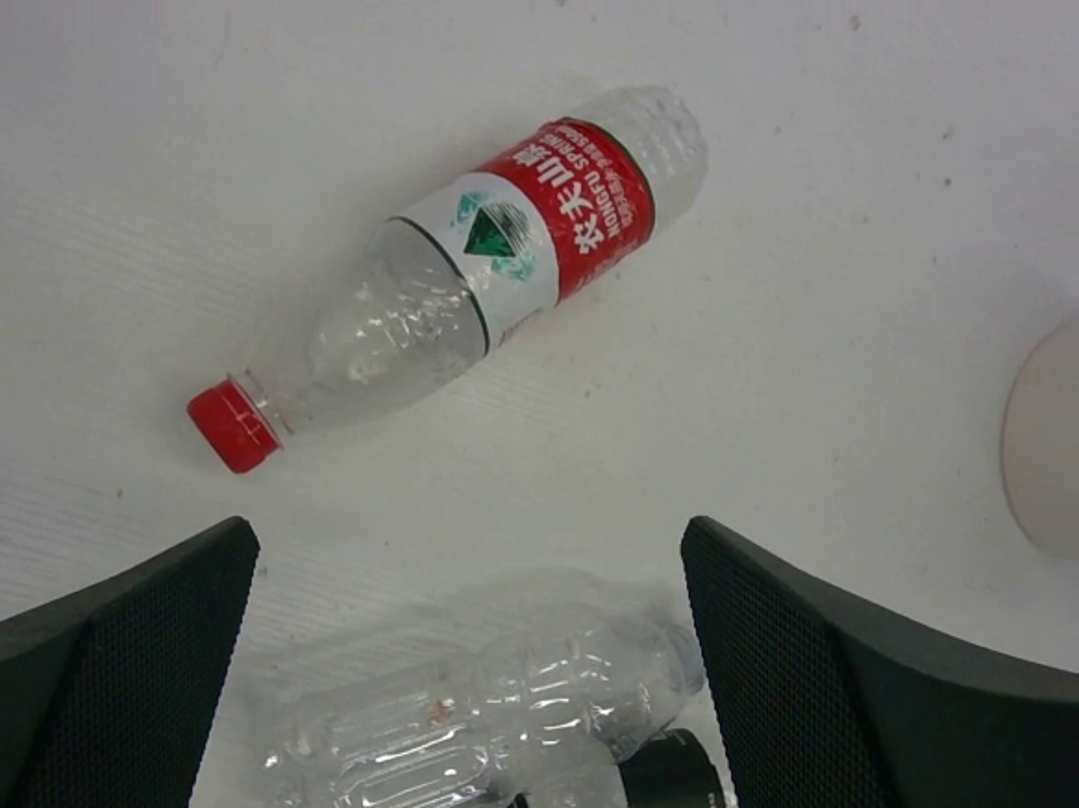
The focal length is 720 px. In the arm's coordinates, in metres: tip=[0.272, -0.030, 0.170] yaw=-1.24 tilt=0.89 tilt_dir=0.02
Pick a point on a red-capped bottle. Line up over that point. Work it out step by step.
Red-capped bottle: at (487, 261)
Going straight down, the gripper lands at: (332, 504)
Offset right in the picture ≈ 0.044 m
Offset up in the picture ≈ 0.090 m
Picture right, in the arm's axes = (cos(yaw), sin(yaw)) = (cos(-1.24), sin(-1.24)) = (0.325, -0.946)
Picture up, in the arm's axes = (-sin(yaw), cos(yaw)) = (0.946, 0.325)
Move = offset right × picture right + offset up × picture up = 0.044 × (0.325, -0.946) + 0.090 × (0.946, 0.325) = (0.099, -0.012) m
New position = tip + move = (0.272, -0.030) + (0.099, -0.012) = (0.371, -0.042) m
Length of the move = √(0.099² + (-0.012)²) = 0.100 m
Lined up before moving (within 0.02 m)? 0.100 ≥ 0.02, so no
